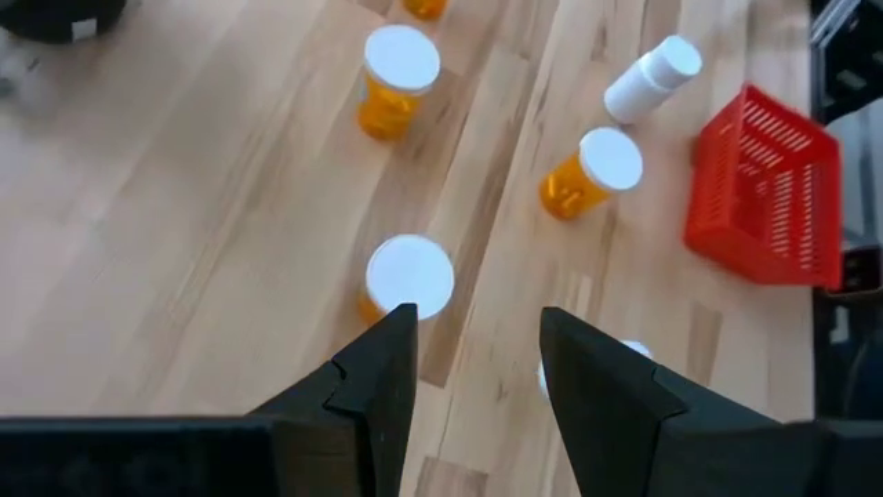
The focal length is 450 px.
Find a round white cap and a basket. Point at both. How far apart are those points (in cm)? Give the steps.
Round white cap: pixel (403, 61), depth ≈ 26.2 cm
Basket: pixel (765, 213), depth ≈ 41.7 cm
Gap in the image plane ≈ 33.5 cm
Depth gap = 41.7 - 26.2 = 15.5 cm
Total distance = √(gap in the image plane² + depth gap²) = √(33.5² + 15.5²) = 36.9 cm
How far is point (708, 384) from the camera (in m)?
0.347
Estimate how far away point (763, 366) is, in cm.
36.9
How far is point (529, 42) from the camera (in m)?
0.390
